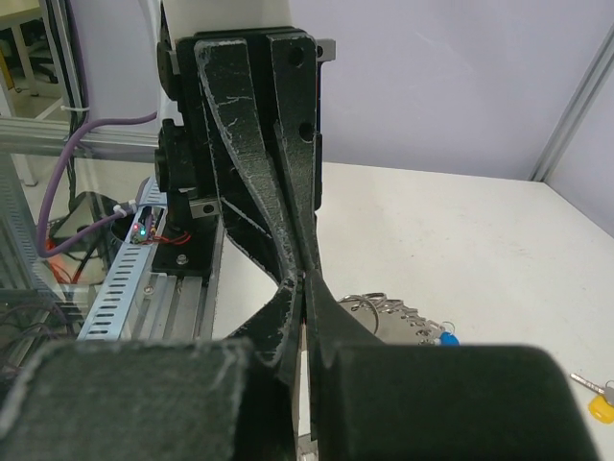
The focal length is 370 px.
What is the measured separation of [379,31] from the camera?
0.677 m

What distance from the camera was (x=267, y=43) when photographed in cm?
16.2

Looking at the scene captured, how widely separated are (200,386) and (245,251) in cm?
16.7

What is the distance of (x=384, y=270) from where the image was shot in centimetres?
50.9

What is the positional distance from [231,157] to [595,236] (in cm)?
75.2

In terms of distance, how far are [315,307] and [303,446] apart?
3.3 centimetres

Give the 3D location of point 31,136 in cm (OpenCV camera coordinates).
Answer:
(-50.5, -17.5, 67.3)

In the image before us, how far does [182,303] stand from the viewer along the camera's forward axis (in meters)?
0.416

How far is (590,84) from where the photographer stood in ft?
2.480

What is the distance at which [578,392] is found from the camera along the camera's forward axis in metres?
0.392

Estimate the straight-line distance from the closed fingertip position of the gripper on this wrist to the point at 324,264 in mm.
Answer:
353

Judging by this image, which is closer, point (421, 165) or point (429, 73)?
point (429, 73)

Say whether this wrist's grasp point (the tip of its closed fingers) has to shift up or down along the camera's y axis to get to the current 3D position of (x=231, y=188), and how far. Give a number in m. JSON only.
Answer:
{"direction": "up", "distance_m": 0.040}

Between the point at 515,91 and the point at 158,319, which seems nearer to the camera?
the point at 158,319

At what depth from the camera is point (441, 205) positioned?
686 millimetres

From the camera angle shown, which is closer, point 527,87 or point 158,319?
point 158,319

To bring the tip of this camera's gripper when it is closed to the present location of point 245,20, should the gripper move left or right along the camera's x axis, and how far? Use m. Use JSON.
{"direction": "left", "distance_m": 0.028}

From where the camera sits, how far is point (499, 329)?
0.449 m

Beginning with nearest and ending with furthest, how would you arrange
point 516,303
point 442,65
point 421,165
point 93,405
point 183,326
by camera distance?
point 93,405 → point 183,326 → point 516,303 → point 442,65 → point 421,165

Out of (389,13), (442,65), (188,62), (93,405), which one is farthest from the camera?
(442,65)

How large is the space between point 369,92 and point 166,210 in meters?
0.457

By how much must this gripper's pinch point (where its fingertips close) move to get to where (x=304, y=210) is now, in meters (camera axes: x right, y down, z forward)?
(0.000, -0.027, 0.015)

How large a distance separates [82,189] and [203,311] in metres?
0.445

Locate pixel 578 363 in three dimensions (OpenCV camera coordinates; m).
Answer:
(0.309, 0.149, 0.424)

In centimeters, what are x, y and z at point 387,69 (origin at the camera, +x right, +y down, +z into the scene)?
(15.2, -31.6, 71.9)

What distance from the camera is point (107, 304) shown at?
0.400m

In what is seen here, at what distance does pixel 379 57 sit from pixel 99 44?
0.504 m
